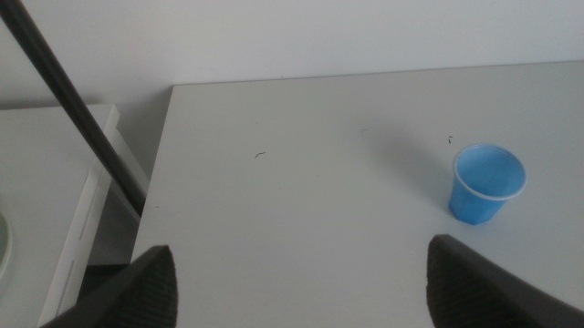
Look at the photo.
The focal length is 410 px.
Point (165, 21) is 11.5 centimeters above the table.
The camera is 43.3 centimeters above the table.
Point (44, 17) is 13.6 centimeters above the table.
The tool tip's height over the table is 32.1 centimeters.
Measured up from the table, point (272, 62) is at 3.3 centimeters.
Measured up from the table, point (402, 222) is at 0.0 centimeters.
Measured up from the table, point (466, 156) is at 7.1 centimeters.
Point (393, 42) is 5.6 centimeters above the table.
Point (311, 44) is 6.2 centimeters above the table.
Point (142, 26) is 11.0 centimeters above the table.
